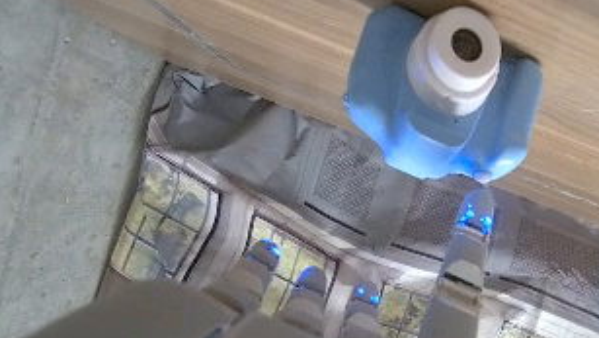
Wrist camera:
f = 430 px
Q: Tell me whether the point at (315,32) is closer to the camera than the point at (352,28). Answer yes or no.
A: No.
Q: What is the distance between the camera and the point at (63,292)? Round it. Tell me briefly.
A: Looks like 83 centimetres.
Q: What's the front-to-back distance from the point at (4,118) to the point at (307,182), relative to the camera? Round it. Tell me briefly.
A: 19 centimetres, approximately.
